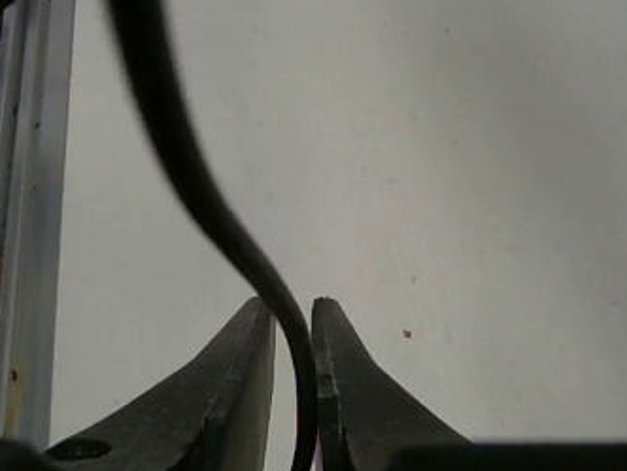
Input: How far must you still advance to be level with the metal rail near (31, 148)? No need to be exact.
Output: 0.29 metres
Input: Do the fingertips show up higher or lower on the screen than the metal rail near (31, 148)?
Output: lower
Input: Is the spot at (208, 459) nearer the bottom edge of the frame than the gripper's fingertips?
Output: yes
